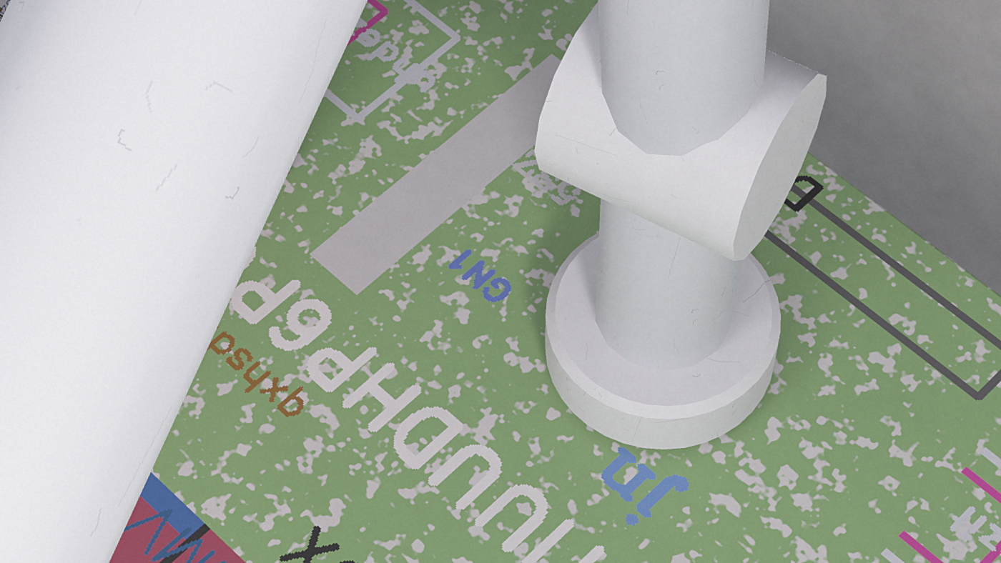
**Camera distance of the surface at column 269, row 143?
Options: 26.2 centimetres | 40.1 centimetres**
40.1 centimetres

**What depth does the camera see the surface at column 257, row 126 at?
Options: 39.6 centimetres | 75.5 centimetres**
39.6 centimetres

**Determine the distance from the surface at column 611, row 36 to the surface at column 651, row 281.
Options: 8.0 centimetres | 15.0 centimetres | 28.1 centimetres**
15.0 centimetres

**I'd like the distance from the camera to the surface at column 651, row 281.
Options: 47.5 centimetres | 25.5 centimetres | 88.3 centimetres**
88.3 centimetres

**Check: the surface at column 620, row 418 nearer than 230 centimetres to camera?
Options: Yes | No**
Yes

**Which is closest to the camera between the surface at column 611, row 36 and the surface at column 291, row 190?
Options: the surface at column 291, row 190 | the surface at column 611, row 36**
the surface at column 611, row 36

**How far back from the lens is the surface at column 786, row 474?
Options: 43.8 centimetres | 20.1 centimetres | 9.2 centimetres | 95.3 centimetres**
95.3 centimetres

